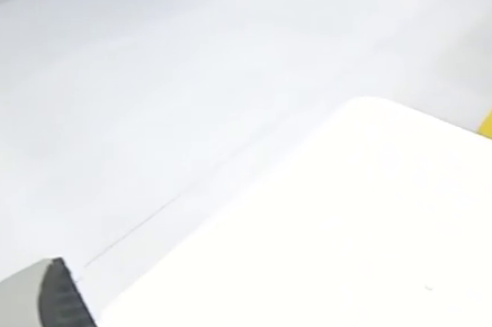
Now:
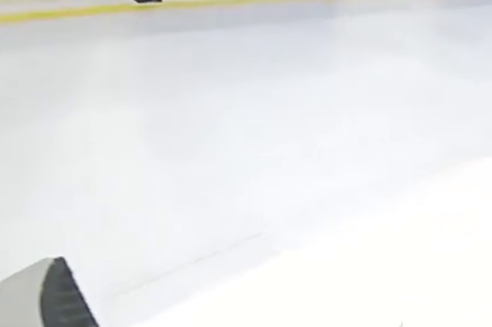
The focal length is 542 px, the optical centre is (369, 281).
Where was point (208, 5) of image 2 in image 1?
out of view
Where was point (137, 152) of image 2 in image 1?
out of view
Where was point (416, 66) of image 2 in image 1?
out of view
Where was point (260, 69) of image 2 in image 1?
[110, 25]
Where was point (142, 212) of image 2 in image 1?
[14, 225]
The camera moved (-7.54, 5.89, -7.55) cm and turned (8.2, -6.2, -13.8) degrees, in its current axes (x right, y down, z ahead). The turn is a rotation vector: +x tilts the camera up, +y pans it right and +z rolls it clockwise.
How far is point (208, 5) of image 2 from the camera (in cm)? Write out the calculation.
In image 1: out of view, so can't triangulate
Depth by eye ~ 294.2 cm
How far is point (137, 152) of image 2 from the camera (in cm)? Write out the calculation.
In image 1: out of view, so can't triangulate
Depth by eye ~ 181.6 cm
